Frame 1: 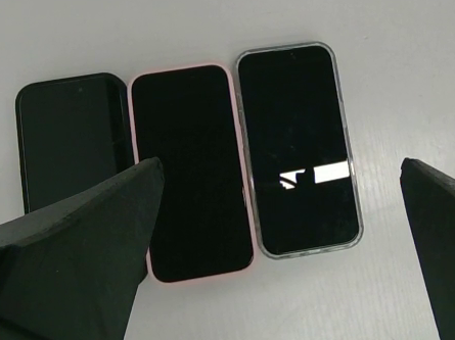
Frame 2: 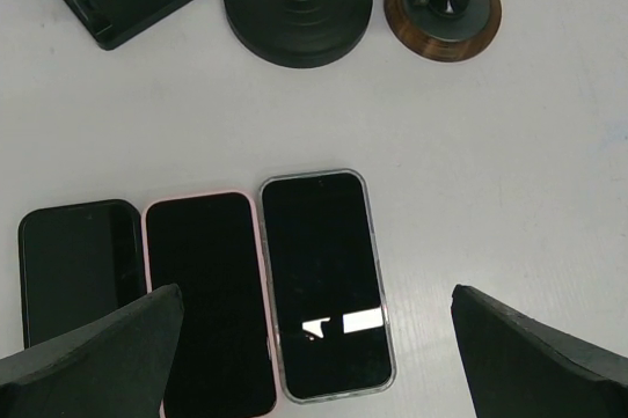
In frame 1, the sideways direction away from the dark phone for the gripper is left.
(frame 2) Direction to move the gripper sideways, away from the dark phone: right.
